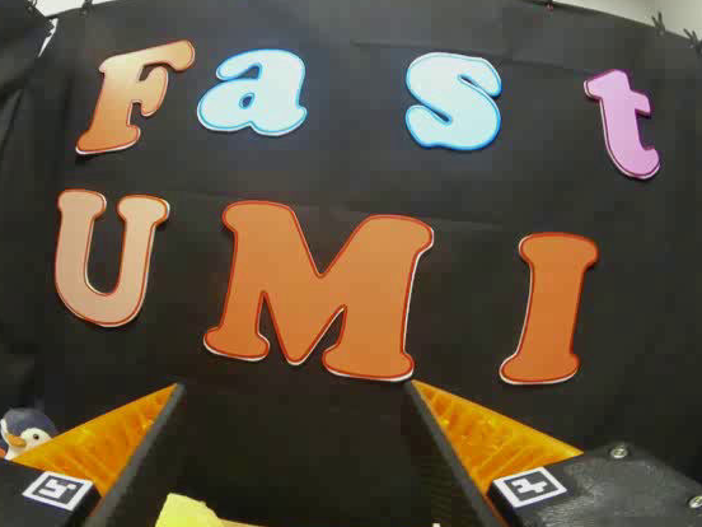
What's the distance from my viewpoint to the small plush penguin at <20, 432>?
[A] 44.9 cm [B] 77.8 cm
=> A
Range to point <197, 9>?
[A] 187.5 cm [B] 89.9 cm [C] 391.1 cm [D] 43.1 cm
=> B
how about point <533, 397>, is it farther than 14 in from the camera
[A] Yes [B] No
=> A
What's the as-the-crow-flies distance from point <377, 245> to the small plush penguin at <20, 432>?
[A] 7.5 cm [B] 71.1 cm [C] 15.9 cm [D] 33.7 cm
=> B
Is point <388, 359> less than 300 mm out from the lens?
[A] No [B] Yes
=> A
